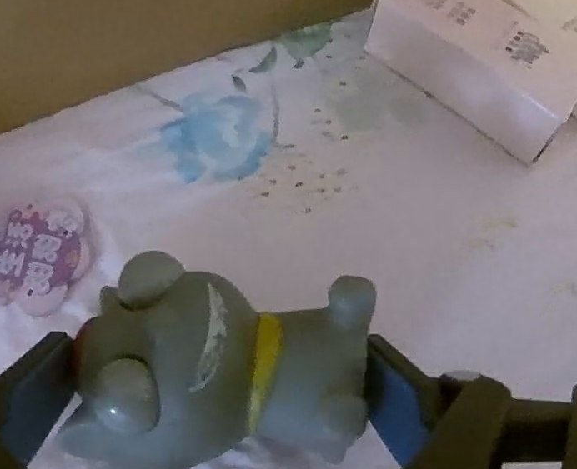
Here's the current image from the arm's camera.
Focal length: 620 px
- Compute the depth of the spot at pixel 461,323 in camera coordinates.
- Looks like 18.4cm.
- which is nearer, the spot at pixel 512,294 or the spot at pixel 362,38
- The spot at pixel 512,294 is nearer.
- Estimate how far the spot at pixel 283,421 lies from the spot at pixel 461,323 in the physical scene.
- 7.7cm or so.
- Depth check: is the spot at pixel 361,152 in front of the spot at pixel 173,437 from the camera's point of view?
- No
